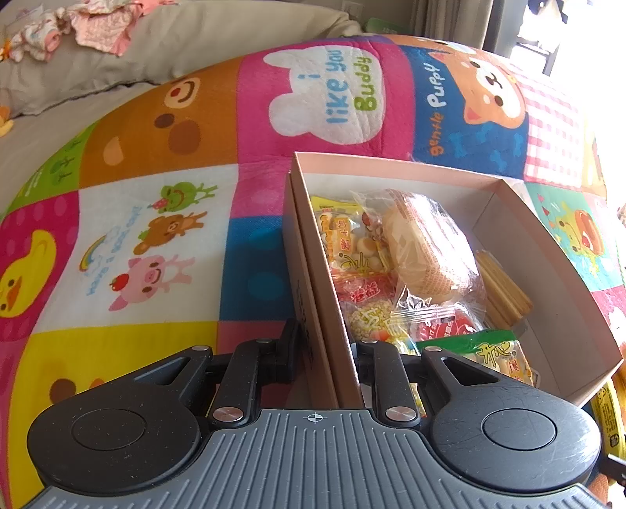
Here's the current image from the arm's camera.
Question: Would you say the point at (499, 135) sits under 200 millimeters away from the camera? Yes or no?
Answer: no

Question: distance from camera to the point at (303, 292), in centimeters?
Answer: 13 centimeters

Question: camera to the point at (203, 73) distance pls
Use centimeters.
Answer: 28 centimeters

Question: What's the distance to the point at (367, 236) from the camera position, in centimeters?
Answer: 19 centimeters

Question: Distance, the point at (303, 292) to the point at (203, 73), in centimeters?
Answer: 30 centimeters

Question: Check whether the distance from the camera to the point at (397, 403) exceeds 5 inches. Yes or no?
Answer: no

